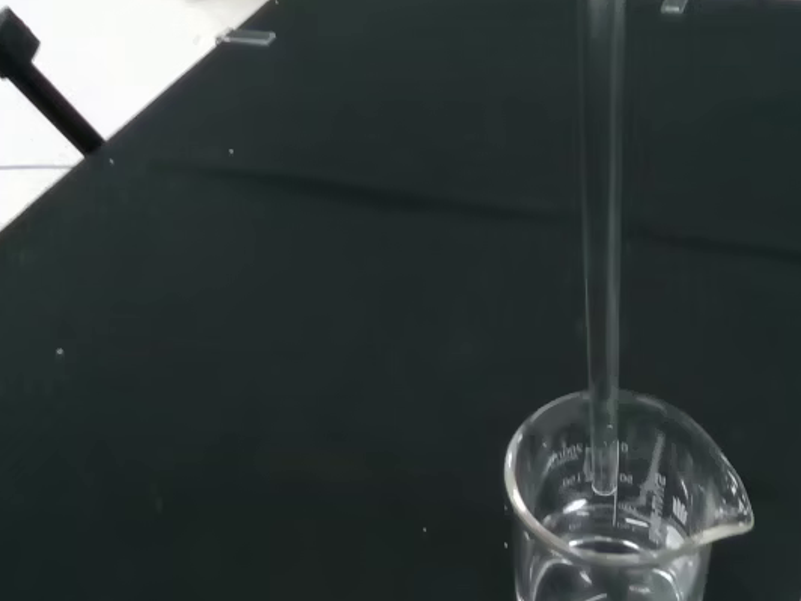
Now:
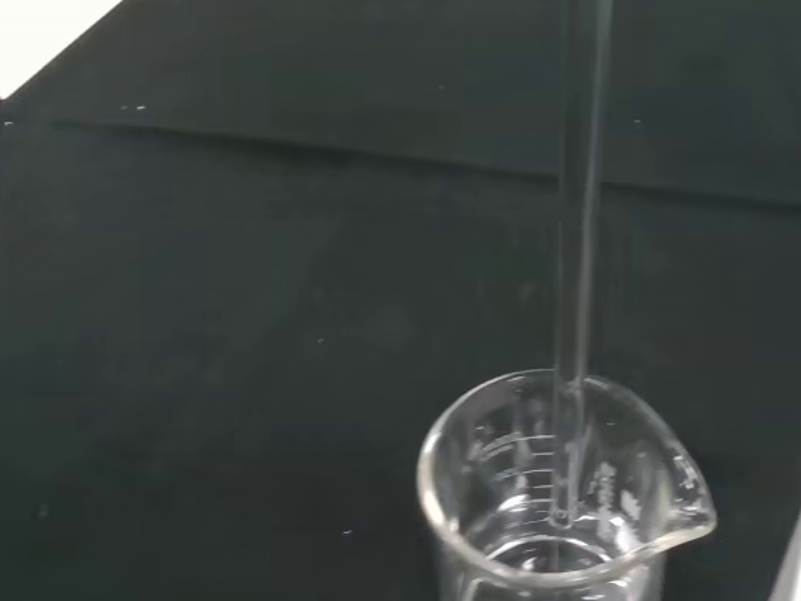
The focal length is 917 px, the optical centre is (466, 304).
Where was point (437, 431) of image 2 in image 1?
[518, 439]
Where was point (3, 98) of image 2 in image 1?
[106, 139]
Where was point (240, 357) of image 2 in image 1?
[325, 376]
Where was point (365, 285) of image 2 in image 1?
[435, 315]
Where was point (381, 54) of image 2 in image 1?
[447, 106]
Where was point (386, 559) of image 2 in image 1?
[458, 556]
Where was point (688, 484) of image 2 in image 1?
[732, 488]
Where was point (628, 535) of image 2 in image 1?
[676, 536]
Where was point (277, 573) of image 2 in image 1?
[364, 564]
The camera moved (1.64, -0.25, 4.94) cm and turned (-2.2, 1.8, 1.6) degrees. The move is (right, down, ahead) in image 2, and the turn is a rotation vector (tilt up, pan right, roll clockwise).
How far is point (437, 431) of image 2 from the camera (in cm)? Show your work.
Match in image 1: (518, 439)
Lens distortion: small
Corrected for the turn = (518, 439) rotated by (2.2, -1.8, -1.6) degrees = (492, 402)
Disparity in x = 492 - 437 = 55 px
Pixels from centre = 492 - 466 = 26 px
Depth = (focal length × move right - pixels from centre × move ahead) / disparity = (917 × 1.64 - 26 × 4.94) / 55 = (1503.88 - 128.44) / 55 = 1375.44 / 55 = 25.0 cm
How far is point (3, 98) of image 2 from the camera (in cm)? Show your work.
Match in image 1: (106, 139)
Lens distortion: small
Corrected for the turn = (106, 139) rotated by (2.2, -1.8, -1.6) degrees = (64, 111)
Disparity in x = 64 - 3 = 61 px
Pixels from centre = 64 - 466 = -402 px
Depth = (focal length × move right - pixels from centre × move ahead) / disparity = (917 × 1.64 - (-402) × 4.94) / 61 = (1503.88 - (-1985.88)) / 61 = 3489.76 / 61 = 57.2 cm
